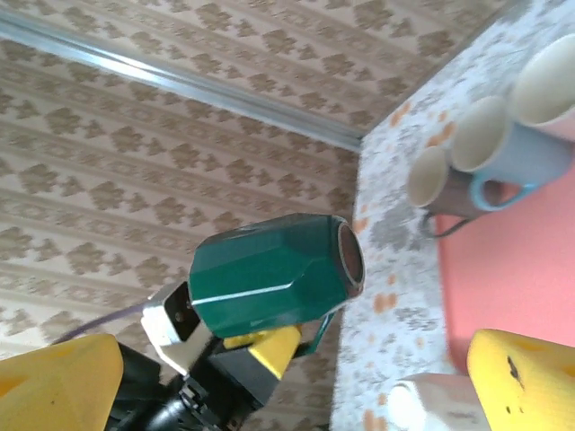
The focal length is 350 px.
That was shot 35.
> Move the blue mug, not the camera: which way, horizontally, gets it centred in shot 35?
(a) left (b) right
a
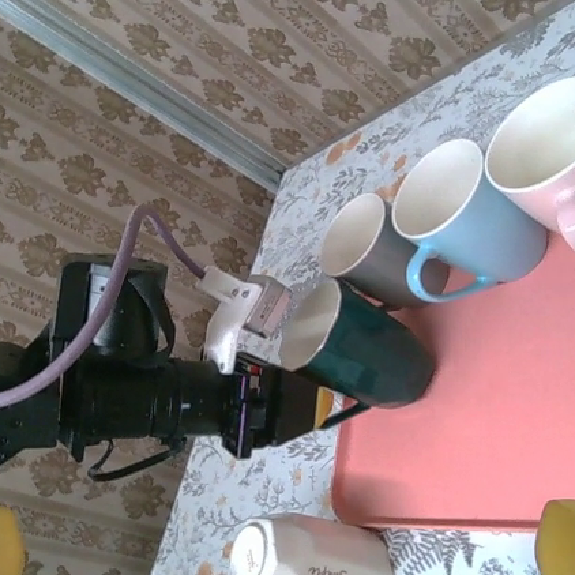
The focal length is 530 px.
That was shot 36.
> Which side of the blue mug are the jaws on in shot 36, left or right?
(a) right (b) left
b
